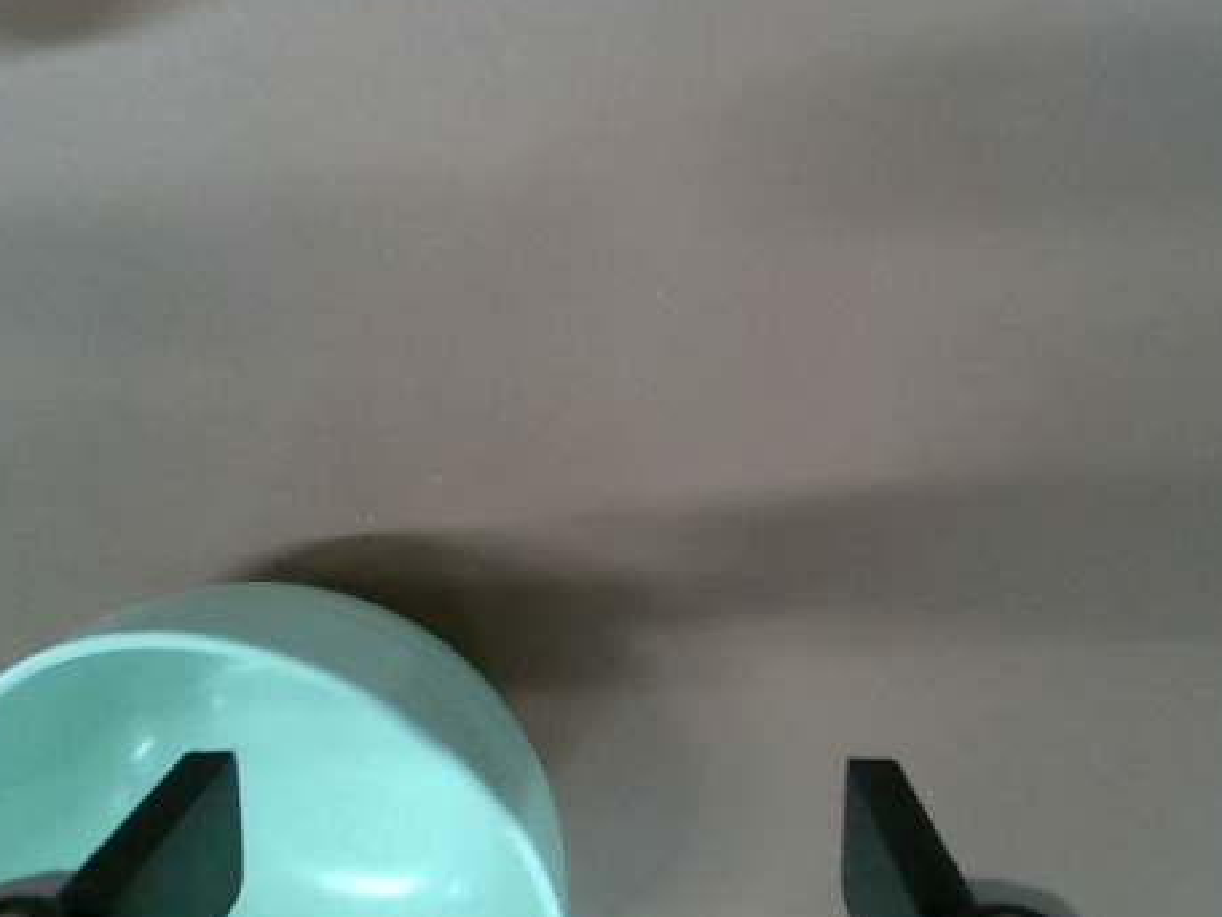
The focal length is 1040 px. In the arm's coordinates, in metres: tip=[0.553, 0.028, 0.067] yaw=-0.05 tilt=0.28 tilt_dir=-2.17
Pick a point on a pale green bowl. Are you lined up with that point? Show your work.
Pale green bowl: pixel (395, 915)
Going straight down, the gripper lands at: (617, 558)
Offset right in the image: about -0.056 m
Offset up in the image: about -0.100 m
Image right, in the arm's axes = (cos(yaw), sin(yaw)) = (cos(-0.05), sin(-0.05)) = (0.999, -0.050)
Image up, in the arm's axes = (-sin(yaw), cos(yaw)) = (0.050, 0.999)
Move = offset right * image right + offset up * image up = -0.056 * (0.999, -0.050) + (-0.100) * (0.050, 0.999) = (-0.061, -0.097) m
New position = tip + move = (0.553, 0.028) + (-0.061, -0.097) = (0.492, -0.069) m
Length of the move = sqrt((-0.061)^2 + (-0.097)^2) = 0.115 m
Lined up (within 0.02 m)? 0.115 >= 0.02, so no
